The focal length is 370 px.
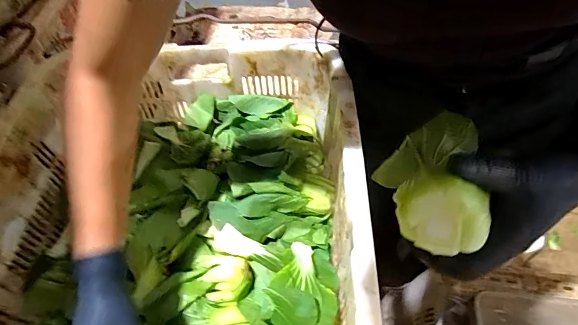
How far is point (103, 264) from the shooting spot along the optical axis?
1.196ft

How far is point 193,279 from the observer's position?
49.2 centimetres

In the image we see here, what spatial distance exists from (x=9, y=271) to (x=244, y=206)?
0.322 m

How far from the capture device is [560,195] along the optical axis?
0.801 ft

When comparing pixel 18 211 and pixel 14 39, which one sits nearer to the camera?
pixel 18 211

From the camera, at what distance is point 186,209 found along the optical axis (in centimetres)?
56.3

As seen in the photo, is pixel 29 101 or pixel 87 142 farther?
pixel 29 101

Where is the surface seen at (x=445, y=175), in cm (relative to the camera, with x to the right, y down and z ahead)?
(9.5, 0.8, 22.6)

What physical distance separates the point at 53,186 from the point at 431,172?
0.577 meters

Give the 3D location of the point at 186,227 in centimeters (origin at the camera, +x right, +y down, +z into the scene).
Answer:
(-15.2, 9.6, 54.7)

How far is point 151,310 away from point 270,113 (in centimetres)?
34.7

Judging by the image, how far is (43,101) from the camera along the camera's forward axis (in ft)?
1.785

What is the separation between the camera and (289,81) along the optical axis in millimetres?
633

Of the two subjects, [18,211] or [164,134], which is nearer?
[18,211]

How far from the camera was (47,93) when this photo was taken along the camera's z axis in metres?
0.567

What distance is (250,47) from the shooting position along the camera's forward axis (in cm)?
58.1

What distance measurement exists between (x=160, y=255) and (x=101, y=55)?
29.4 centimetres

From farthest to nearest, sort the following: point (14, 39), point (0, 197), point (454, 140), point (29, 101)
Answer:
point (14, 39) > point (29, 101) > point (0, 197) > point (454, 140)

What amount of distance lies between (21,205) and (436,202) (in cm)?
54.7

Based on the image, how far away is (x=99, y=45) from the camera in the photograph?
32.8 cm

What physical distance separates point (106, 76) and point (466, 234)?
325mm

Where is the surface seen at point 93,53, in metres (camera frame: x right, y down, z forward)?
(-0.178, -0.099, 0.336)

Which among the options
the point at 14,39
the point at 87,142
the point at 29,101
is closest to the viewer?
the point at 87,142
